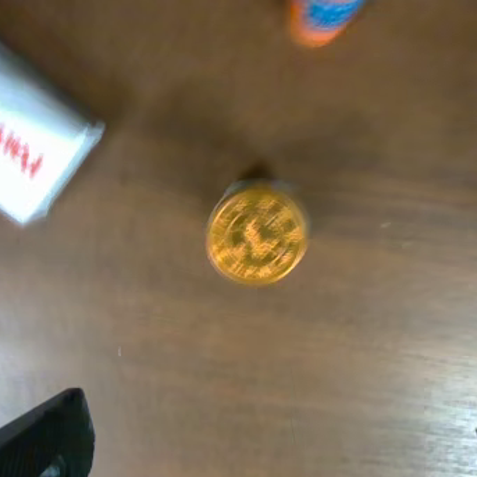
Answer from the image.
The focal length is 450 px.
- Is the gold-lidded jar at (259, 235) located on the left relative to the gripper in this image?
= yes
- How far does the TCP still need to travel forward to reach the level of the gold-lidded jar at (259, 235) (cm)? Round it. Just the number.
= 9
